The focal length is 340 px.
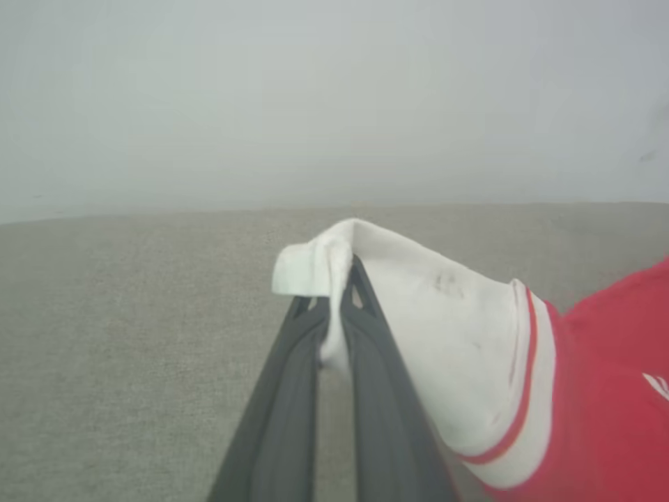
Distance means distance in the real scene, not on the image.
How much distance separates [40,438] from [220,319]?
11.5 centimetres

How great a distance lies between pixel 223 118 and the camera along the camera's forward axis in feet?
1.581

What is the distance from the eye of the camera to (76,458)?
17.6cm

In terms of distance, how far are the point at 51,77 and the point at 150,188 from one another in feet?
0.593

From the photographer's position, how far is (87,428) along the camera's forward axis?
18.8cm

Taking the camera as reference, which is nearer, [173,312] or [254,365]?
[254,365]

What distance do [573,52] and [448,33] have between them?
224 millimetres

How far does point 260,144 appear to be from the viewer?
51.3 centimetres

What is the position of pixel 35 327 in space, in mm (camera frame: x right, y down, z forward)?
(-209, 54, 239)

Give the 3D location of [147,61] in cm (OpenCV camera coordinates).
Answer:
(-23.9, -24.2, 42.5)

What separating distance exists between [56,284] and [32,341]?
61 millimetres

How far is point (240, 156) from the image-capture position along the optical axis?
1.704 feet

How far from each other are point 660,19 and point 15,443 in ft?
2.966

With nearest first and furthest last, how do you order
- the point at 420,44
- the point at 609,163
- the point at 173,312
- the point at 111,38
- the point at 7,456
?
the point at 7,456, the point at 173,312, the point at 111,38, the point at 420,44, the point at 609,163

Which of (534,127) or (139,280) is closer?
(139,280)

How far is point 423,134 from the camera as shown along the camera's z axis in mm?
545

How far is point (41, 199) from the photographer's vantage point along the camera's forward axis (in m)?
0.511

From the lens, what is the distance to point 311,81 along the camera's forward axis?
470 mm

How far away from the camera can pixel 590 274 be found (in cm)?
32.2

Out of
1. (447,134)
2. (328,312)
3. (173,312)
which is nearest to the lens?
(328,312)

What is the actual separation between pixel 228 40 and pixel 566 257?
477mm

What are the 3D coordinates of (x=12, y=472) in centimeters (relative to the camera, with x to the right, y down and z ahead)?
(-16.3, 11.2, 16.8)
